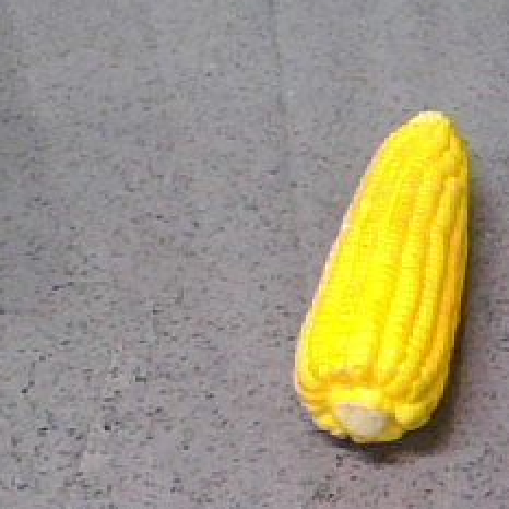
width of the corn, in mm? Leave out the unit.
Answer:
49
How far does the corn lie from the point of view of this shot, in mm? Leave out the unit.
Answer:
340
